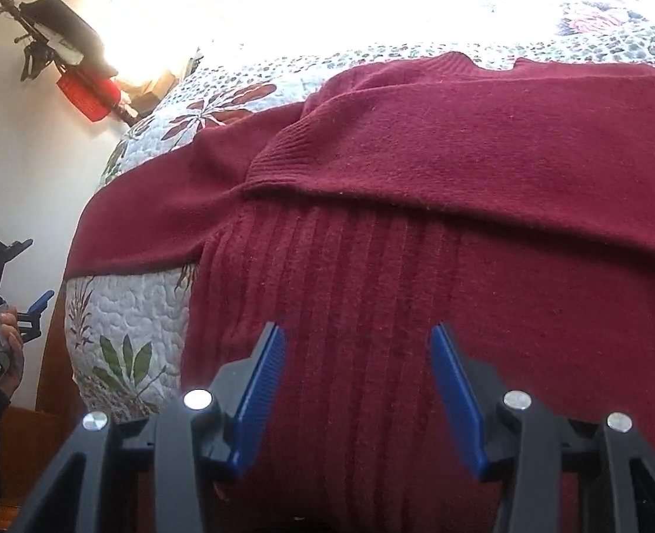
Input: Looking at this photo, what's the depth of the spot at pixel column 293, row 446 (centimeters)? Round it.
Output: 24 cm or so.
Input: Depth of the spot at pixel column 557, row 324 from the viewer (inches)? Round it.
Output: About 7 in.
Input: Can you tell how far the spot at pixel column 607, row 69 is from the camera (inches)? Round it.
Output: About 8 in from the camera.
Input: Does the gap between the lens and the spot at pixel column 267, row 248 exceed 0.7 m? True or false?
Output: False.
